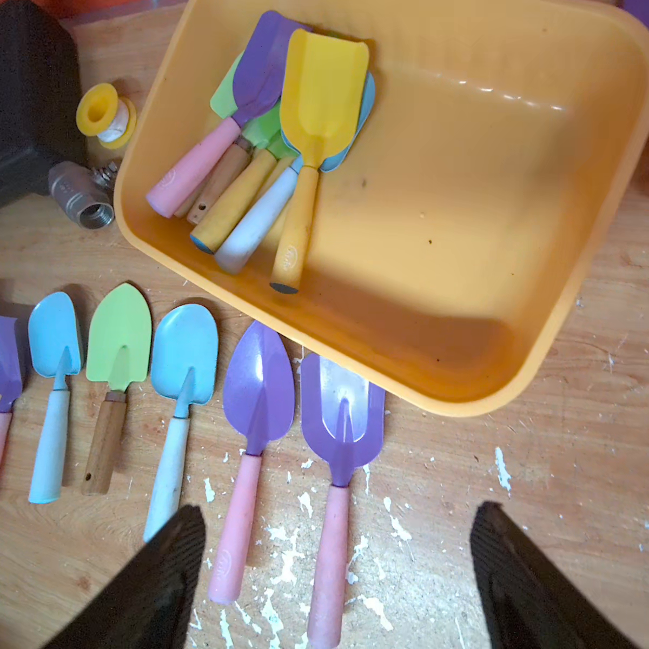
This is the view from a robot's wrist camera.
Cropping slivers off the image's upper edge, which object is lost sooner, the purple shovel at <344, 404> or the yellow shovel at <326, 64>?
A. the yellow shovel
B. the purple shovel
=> A
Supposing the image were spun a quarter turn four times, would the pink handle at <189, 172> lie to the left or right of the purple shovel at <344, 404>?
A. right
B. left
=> B
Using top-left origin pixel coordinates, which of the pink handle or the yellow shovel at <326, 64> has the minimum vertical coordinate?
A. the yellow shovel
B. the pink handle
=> A
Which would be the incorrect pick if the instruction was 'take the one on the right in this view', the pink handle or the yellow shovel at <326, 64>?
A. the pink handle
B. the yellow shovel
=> A
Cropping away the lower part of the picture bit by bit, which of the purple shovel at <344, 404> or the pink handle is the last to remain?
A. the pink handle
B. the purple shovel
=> A
